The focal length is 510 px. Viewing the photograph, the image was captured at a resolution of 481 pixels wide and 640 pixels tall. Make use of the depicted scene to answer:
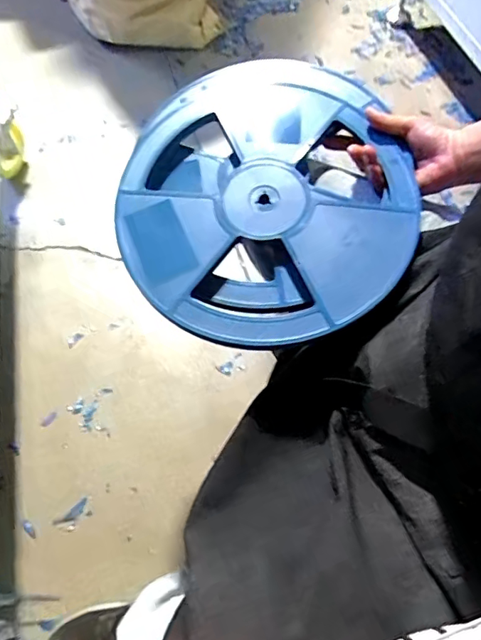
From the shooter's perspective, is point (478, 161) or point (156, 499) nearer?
point (478, 161)

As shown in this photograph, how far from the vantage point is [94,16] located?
1175 mm

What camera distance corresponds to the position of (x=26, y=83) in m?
1.079

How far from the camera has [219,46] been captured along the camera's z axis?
4.175 ft

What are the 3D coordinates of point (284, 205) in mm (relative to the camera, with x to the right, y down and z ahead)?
(47, -121, 542)

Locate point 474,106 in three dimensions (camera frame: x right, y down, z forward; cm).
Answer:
(56.8, -51.9, 124.3)

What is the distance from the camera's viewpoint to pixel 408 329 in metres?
0.470

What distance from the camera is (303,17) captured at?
1.346 m

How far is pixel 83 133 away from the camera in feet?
3.754

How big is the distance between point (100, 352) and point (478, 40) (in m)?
1.212

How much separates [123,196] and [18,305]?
47.3 cm

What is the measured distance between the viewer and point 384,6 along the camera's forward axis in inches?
54.62

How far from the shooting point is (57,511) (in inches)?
31.20

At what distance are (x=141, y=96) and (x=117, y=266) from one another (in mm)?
471

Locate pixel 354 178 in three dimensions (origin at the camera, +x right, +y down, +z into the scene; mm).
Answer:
(130, -161, 581)

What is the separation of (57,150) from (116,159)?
0.126 meters

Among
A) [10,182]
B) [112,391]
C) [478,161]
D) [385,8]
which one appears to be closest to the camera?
[478,161]

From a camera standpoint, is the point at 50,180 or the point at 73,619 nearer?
the point at 73,619

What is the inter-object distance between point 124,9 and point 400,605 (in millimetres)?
1246

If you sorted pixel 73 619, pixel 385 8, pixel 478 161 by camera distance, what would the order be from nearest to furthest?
1. pixel 478 161
2. pixel 73 619
3. pixel 385 8

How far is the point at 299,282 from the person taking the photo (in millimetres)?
535

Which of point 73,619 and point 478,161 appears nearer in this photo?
point 478,161

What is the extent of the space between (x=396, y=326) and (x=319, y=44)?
1097 millimetres
